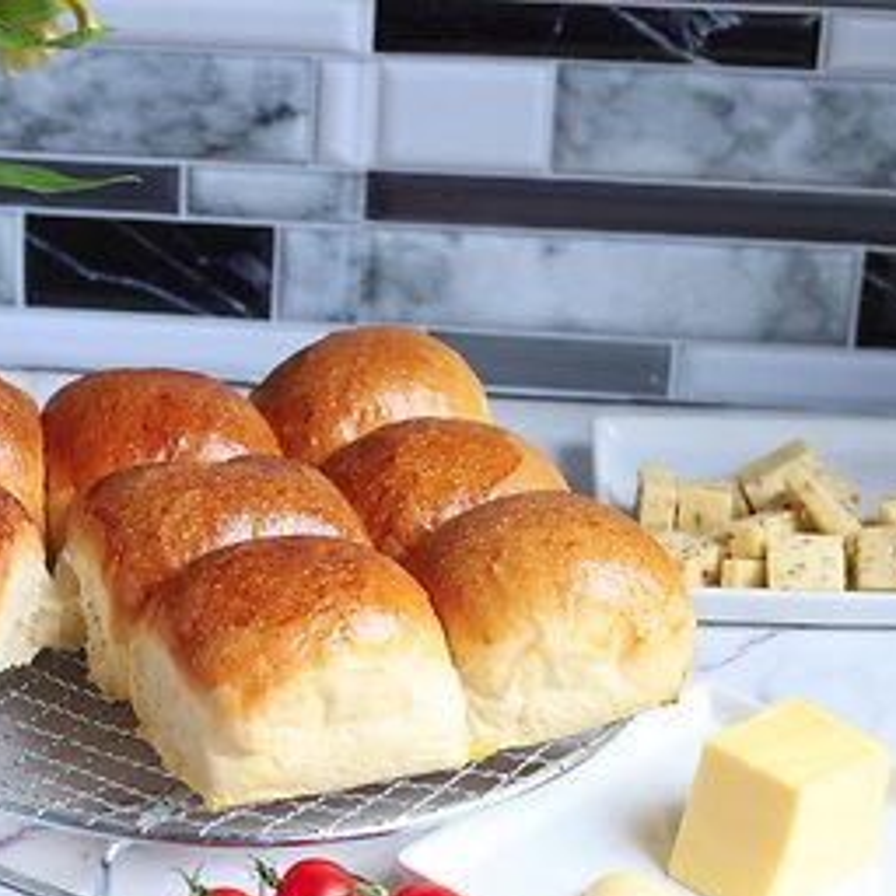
The wire cooling rack and the white marble tile seen at (610, 285) differ in depth, and the closer of them is the wire cooling rack.
Taking depth into account, the wire cooling rack seen at (120, 771) and the golden brown dinner roll seen at (295, 673) are 7 cm apart.
The block of cheese seen at (782, 810) has a width of 4 cm.
The camera's distance to the cluster of baked rolls comes out to 83 cm.
End to end, the white marble tile seen at (610, 285) spans about 16 cm.
The block of cheese seen at (782, 810) has a depth from the camera of 81 cm.
The true width of the golden brown dinner roll seen at (295, 673) is 7 cm.
Measured from the camera, the golden brown dinner roll seen at (295, 673) is 81 cm away.
